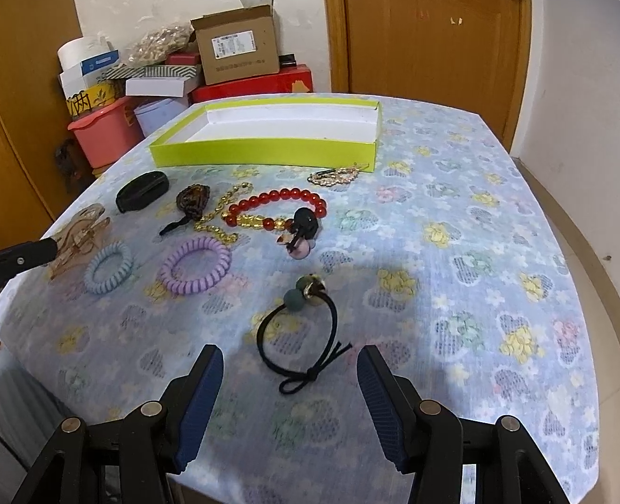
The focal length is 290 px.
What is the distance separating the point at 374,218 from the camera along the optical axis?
0.757ft

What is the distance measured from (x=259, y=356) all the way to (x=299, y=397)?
3.3cm

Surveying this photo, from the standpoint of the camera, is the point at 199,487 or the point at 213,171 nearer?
the point at 199,487

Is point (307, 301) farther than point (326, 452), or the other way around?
point (307, 301)

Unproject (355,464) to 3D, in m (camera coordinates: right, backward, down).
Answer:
(0.024, -0.109, 0.099)

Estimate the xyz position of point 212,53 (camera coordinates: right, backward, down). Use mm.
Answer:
(-291, -730, -644)

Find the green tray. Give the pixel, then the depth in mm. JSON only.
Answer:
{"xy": [264, 150], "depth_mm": 296}

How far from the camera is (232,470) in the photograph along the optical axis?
0.350ft

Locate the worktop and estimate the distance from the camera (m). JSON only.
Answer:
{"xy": [455, 264], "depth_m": 0.194}

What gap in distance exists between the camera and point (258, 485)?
102mm

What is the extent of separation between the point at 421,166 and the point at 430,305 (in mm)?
182

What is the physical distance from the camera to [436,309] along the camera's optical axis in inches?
6.64

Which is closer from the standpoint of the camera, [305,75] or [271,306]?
[271,306]

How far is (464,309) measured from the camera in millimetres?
167

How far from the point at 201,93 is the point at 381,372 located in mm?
988

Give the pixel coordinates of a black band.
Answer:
[143,190]

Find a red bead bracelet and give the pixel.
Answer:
(278, 210)

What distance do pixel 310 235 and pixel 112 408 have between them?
17.6 centimetres

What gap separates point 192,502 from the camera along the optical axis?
9.2cm

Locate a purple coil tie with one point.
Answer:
(195, 267)

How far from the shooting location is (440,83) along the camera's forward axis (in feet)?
3.102

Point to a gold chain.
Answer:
(201,227)

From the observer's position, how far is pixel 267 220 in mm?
225
